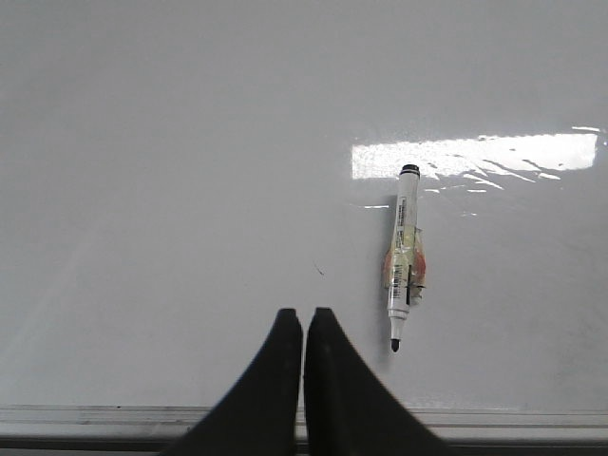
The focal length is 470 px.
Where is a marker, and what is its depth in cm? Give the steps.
Position in the image: (402, 254)
Edges: (403, 166), (403, 325)
Span in the image = 325 - 166 = 159 px
Actual span ≈ 11.7 cm
Depth = focal length × actual span / span in the image = 470 × 11.7 / 159 = 34.6 cm
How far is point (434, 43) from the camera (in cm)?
43.1
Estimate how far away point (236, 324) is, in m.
0.332
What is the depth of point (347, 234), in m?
0.359
